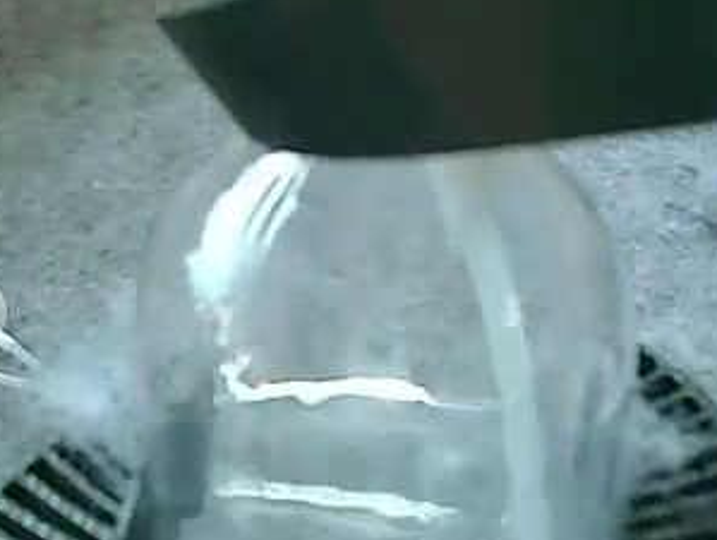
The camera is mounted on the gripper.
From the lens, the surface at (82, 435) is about 11.2 centimeters away.
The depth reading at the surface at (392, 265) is 9.5 centimeters.
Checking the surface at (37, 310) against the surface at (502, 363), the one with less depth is the surface at (502, 363).
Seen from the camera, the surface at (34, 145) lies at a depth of 41.1 centimeters.
